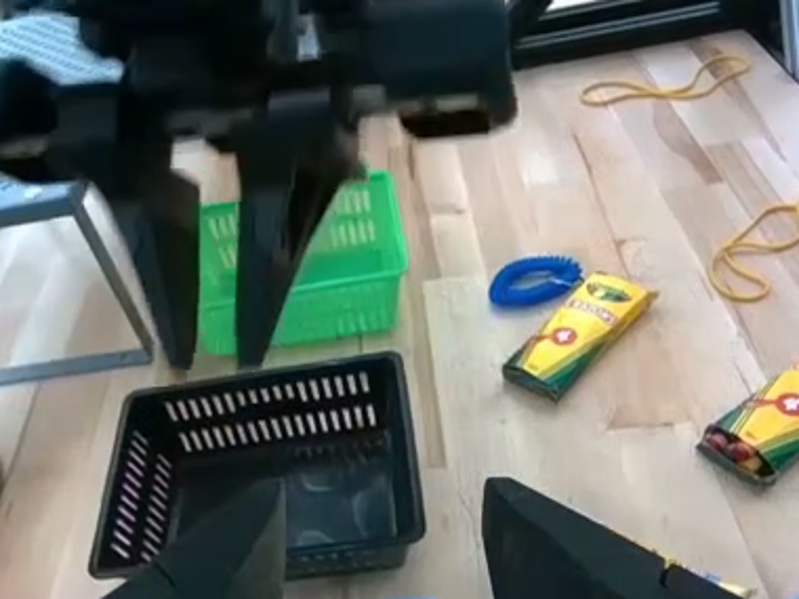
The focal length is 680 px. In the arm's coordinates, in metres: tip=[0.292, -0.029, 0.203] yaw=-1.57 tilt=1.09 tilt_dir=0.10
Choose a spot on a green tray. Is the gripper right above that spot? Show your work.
Green tray: pixel (341, 305)
Going straight down, the gripper lands: below the image
Error right in the image ≈ -0.037 m
Error up in the image ≈ 0.259 m
Image right, in the arm's axes = (cos(yaw), sin(yaw)) = (cos(-1.57), sin(-1.57)) = (0.001, -1.000)
Image up, in the arm's axes = (-sin(yaw), cos(yaw)) = (1.000, 0.001)
Move = error right · image right + error up · image up = -0.037 · (0.001, -1.000) + 0.259 · (1.000, 0.001) = (0.259, 0.037) m
Goal = tip + move = (0.292, -0.029) + (0.259, 0.037) = (0.551, 0.008) m
Length of the move = √(0.259² + 0.037²) = 0.262 m
Lined up (within 0.02 m)? 0.262 ≥ 0.02, so no
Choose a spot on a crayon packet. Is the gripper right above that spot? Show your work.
Crayon packet: pixel (774, 427)
Going straight down, the gripper lands: below the image
Error right in the image ≈ 0.172 m
Error up in the image ≈ 0.144 m
Image right, in the arm's axes = (cos(yaw), sin(yaw)) = (cos(-1.57), sin(-1.57)) = (0.001, -1.000)
Image up, in the arm's axes = (-sin(yaw), cos(yaw)) = (1.000, 0.001)
Move = error right · image right + error up · image up = 0.172 · (0.001, -1.000) + 0.144 · (1.000, 0.001) = (0.144, -0.172) m
Goal = tip + move = (0.292, -0.029) + (0.144, -0.172) = (0.436, -0.201) m
Length of the move = √(0.144² + (-0.172)²) = 0.224 m
Lined up (within 0.02 m)? 0.224 ≥ 0.02, so no
